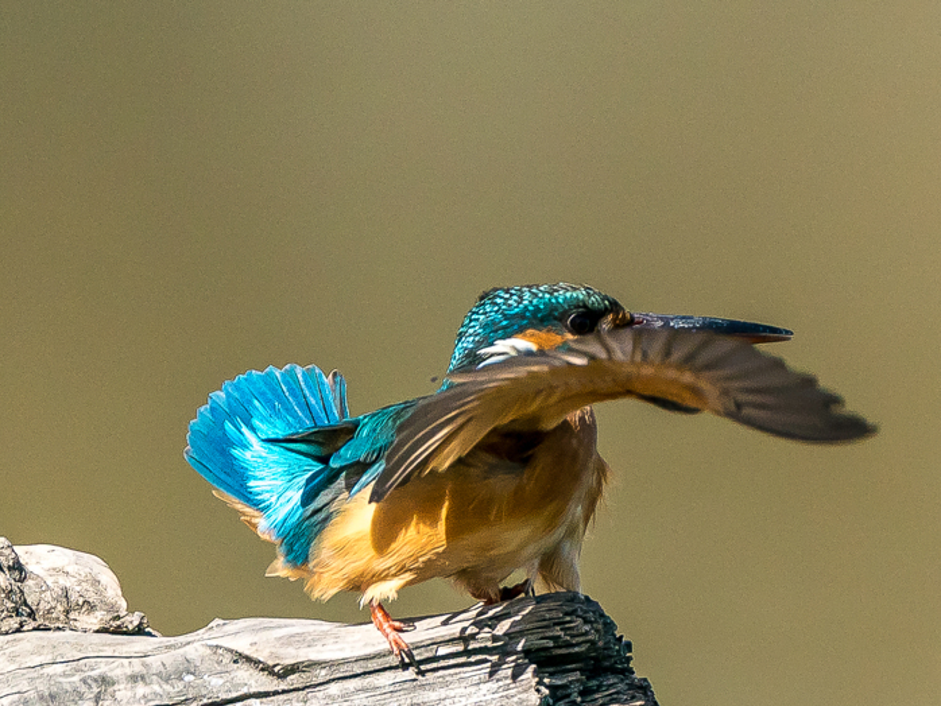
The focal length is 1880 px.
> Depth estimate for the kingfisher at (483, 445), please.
42.8 centimetres
